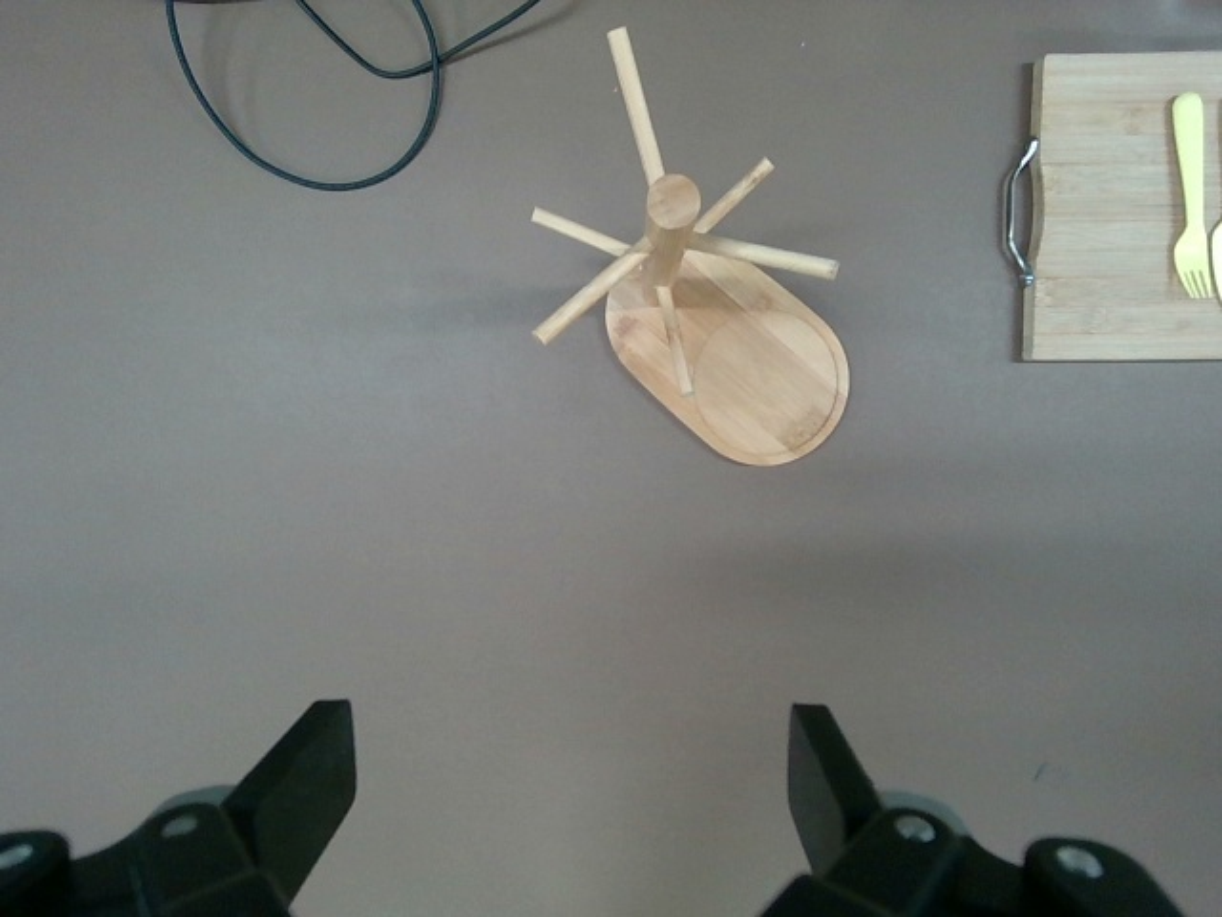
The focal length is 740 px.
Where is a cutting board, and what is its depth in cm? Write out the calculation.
Position in the image: (1104, 297)
Edges: (1122, 54), (1122, 360)
Size in the image = 360 - 54 = 306 px
Real size ≈ 23.9 cm
Depth = focal length * real size / size in the image = 740 * 23.9 / 306 = 57.8 cm
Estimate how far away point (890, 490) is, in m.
0.63
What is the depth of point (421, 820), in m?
0.66
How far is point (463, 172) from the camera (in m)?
0.61
